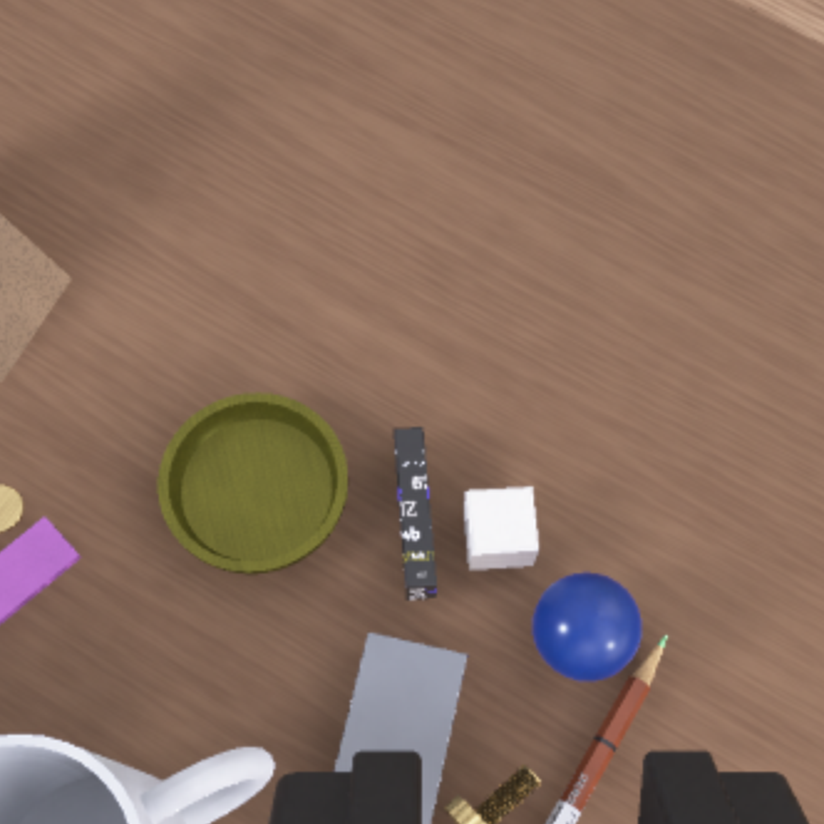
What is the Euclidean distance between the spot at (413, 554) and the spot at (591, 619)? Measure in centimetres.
7.1 centimeters
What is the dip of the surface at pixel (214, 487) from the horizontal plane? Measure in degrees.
0°
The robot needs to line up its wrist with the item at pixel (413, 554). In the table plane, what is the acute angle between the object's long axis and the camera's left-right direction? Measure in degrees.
86°
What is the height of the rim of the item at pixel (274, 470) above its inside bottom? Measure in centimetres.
1.1 centimeters
